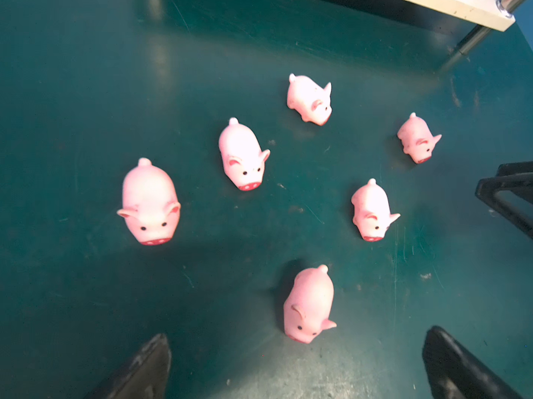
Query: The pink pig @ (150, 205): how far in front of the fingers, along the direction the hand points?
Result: ~2.9 inches.
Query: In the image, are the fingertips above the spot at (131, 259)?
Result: No.
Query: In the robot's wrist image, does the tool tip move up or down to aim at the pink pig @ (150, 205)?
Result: Up.
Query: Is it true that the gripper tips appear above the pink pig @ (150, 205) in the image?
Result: No.
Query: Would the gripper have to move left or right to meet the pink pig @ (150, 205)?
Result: Left.
